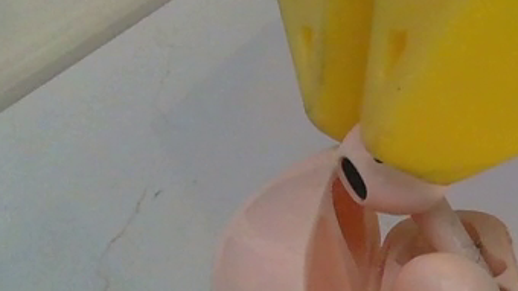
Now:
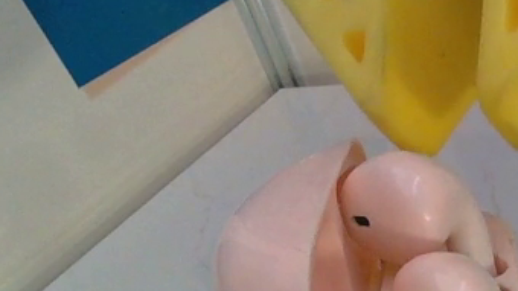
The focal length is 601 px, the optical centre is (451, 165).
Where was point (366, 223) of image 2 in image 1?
moved
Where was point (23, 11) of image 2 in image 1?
out of view
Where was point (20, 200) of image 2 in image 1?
out of view
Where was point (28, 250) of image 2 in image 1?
out of view
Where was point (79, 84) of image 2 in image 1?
out of view
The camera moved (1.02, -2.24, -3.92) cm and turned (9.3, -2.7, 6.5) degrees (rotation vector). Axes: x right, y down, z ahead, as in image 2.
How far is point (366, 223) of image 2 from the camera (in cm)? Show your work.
Same point in image 1: it moved, so can't triangulate
Depth ≈ 7.6 cm
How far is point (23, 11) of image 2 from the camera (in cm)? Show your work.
Same point in image 1: out of view, so can't triangulate
Depth ≈ 56.9 cm
